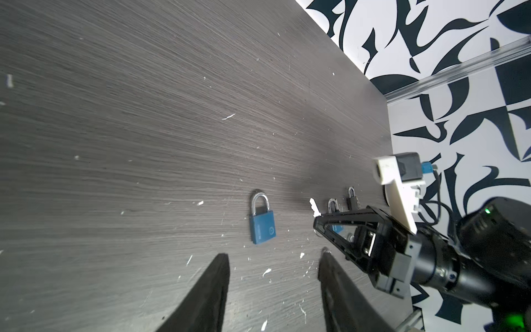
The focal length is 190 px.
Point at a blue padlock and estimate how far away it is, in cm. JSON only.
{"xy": [262, 222], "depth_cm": 25.9}
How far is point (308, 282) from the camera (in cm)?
31.4
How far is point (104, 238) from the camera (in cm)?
16.5
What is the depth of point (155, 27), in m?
0.223
